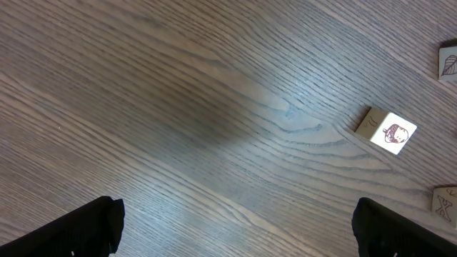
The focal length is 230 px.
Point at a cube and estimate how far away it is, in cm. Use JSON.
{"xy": [384, 128], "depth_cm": 20.6}
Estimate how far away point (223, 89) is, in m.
0.23
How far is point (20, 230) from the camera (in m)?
0.27
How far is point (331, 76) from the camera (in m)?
0.23
